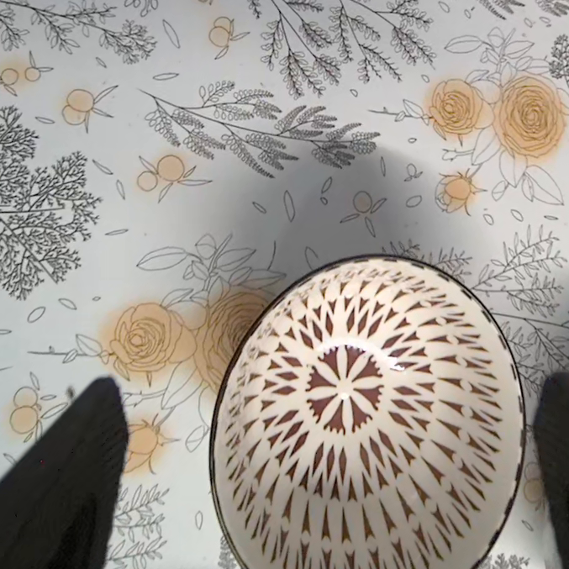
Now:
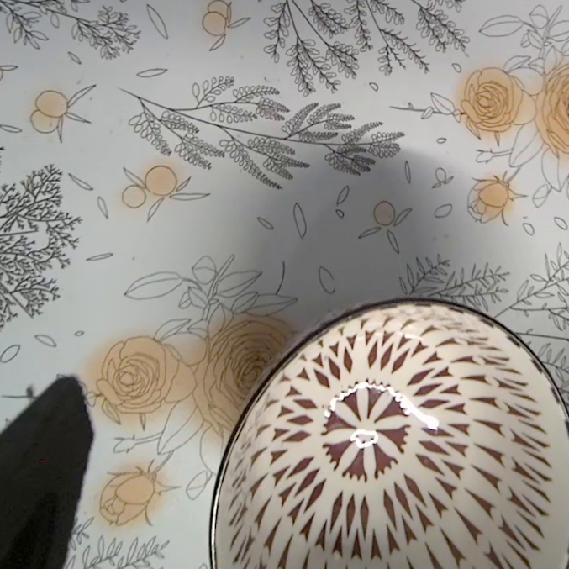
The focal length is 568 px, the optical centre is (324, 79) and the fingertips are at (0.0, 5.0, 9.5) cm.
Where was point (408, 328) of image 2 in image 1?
[381, 293]
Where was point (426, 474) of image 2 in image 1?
[397, 429]
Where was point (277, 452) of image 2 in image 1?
[267, 401]
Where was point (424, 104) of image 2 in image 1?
[397, 109]
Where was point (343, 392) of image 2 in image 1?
[325, 353]
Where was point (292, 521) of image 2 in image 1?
[279, 463]
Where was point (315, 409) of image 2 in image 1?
[300, 367]
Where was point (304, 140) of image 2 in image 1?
[294, 137]
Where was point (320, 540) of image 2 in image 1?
[303, 482]
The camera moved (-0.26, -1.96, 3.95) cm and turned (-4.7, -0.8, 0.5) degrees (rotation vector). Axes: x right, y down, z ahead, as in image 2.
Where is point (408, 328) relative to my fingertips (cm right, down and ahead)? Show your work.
In image 1: (381, 293)
Lens distortion: small
Corrected for the turn = (381, 293) rotated by (4.7, 0.8, -0.5) degrees = (389, 241)
Shift in y = 241 - 328 = -87 px
Pixels from centre = 241 - 79 = 162 px
Depth = (focal length * move down - pixels from centre * move ahead) / shift = (568 * (-1.96) - 162 * 3.95) / (-87) = (-1113.28 - 639.9) / (-87) = -1753.18 / (-87) = 20.2 cm
Right of the camera: about 3.0 cm
Down from the camera: about 8.3 cm
From the fingertips = (right, down, depth) - fingertips = (3.0, 8.3, 20.2) - (0.0, 5.0, 9.5) = (3.0, 3.3, 10.7) cm
Is that point where the fingertips would close? no
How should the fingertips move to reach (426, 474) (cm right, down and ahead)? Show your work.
In image 1: (397, 429)
Lens distortion: small
Corrected for the turn = (397, 429) rotated by (4.7, 0.8, -0.5) degrees = (404, 368)
Shift in y = 368 - 474 = -106 px
Pixels from centre = 368 - 79 = 289 px
Depth = (focal length * move down - pixels from centre * move ahead) / shift = (568 * (-1.96) - 289 * 3.95) / (-106) = (-1113.28 - 1141.55) / (-106) = -2254.83 / (-106) = 21.3 cm
Right of the camera: about 3.8 cm
Down from the camera: about 13.9 cm
From the fingertips = (right, down, depth) - fingertips = (3.8, 13.9, 21.3) - (0.0, 5.0, 9.5) = (3.8, 8.9, 11.8) cm
Is that point where the fingertips would close? no
